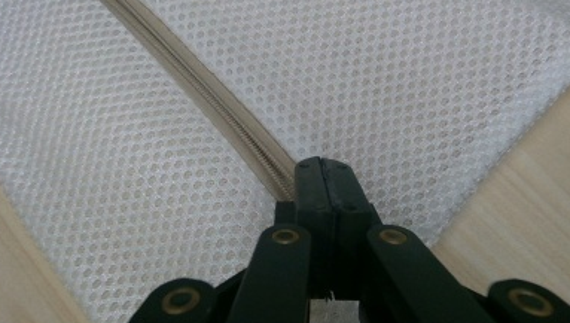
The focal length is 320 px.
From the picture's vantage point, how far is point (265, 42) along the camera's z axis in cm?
13.1

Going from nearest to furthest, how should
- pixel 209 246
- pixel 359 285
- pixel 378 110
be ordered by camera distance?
pixel 359 285 → pixel 209 246 → pixel 378 110

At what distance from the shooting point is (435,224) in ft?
0.35

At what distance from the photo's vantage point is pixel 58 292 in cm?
11.6

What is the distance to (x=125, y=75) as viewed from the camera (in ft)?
0.44

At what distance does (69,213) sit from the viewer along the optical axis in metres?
0.12

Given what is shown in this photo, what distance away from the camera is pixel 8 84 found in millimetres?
139

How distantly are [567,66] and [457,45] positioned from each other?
0.129ft

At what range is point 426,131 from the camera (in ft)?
0.38

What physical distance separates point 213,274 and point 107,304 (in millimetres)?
43

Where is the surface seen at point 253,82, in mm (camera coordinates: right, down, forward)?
(-12, -31, 128)

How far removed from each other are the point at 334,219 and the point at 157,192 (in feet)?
0.20

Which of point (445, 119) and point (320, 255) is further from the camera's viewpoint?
point (445, 119)

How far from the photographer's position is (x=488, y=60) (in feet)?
0.39

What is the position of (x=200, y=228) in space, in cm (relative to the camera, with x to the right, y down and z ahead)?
(-2.6, 2.0, 9.8)

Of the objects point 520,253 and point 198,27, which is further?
point 198,27

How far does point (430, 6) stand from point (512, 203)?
0.264ft

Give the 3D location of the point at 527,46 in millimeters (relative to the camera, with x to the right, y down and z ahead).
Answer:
(90, -43, 118)

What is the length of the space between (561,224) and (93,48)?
0.628 feet

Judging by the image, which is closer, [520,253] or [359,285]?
[359,285]

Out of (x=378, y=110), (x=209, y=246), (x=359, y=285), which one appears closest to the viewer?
(x=359, y=285)

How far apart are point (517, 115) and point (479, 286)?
0.06 meters

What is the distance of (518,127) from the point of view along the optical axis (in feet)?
0.37
